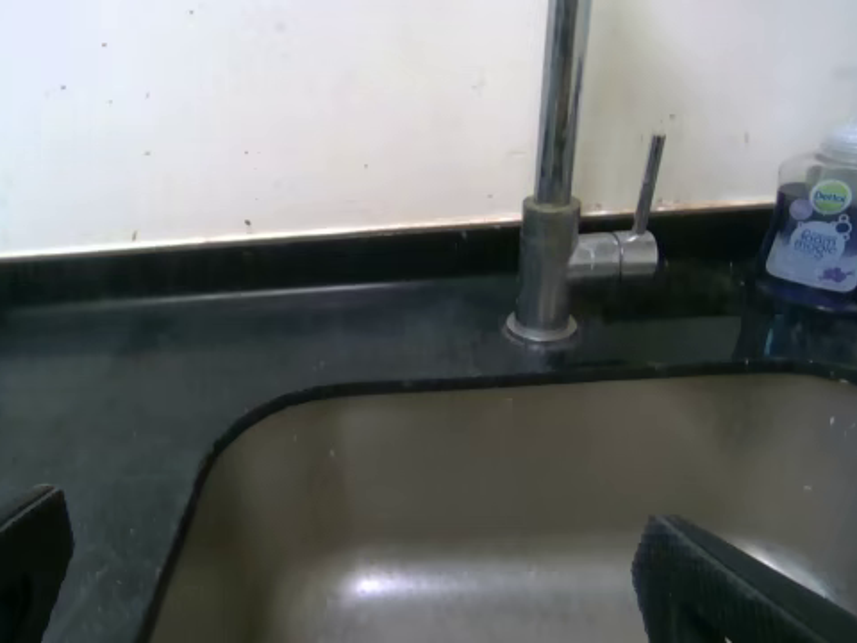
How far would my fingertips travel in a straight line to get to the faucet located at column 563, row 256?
Looks like 12.9 inches.
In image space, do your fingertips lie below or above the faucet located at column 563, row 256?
In the image, the fingertips are below the faucet located at column 563, row 256.
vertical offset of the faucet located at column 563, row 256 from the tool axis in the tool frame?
Move the gripper 2.6 inches down.
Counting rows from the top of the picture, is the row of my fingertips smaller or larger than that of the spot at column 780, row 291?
The row number is larger for the fingertips.
